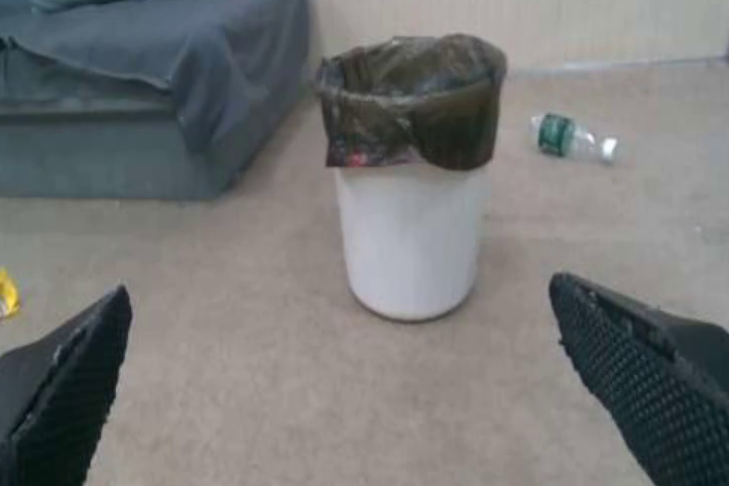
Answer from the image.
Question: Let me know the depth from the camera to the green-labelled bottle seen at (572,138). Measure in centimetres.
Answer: 102.6 centimetres

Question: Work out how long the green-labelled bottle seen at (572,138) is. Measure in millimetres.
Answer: 168 millimetres

